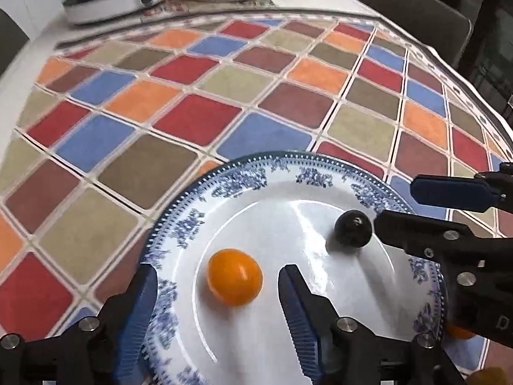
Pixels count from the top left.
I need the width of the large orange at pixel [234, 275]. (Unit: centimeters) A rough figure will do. Approximately 4 cm
